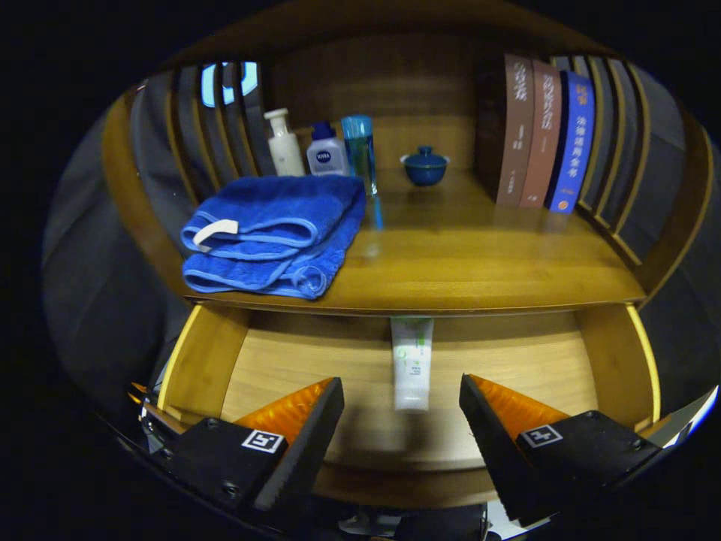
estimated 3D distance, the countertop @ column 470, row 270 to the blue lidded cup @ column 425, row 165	0.212 m.
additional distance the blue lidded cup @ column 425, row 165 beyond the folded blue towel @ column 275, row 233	0.109 m.
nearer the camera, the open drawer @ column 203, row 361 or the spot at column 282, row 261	The spot at column 282, row 261.
